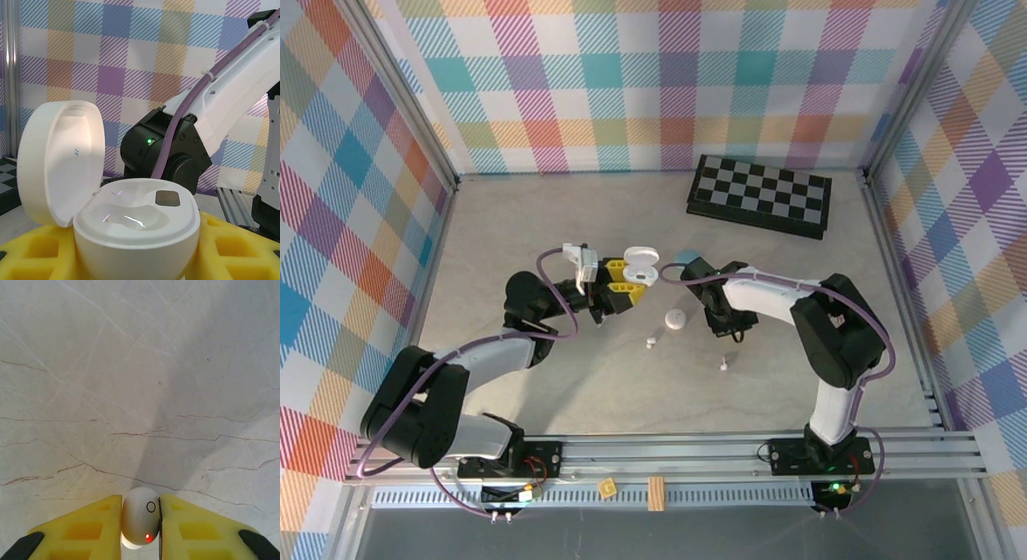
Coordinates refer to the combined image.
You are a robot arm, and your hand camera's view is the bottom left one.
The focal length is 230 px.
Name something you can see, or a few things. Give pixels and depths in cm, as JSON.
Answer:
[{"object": "red-lit earbud", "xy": [139, 510], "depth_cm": 8.3}]

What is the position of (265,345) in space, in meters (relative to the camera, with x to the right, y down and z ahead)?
(0.055, -0.033, 0.100)

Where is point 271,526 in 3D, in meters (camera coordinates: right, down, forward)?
(0.079, 0.064, 0.138)

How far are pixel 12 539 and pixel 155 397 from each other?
7.7 cm

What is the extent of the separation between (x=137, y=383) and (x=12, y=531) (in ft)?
0.240

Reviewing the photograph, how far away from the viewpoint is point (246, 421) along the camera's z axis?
0.357 feet

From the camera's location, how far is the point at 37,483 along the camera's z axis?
83 mm

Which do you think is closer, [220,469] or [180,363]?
[180,363]

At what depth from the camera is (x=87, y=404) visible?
0.082 m

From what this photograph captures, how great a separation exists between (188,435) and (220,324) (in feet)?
0.153

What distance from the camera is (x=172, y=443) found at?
9.8 centimetres

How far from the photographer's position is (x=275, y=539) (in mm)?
144

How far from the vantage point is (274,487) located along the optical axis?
0.129m

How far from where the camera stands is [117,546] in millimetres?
65

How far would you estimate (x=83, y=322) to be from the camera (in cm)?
7.4

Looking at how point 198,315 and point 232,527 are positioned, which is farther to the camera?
point 198,315
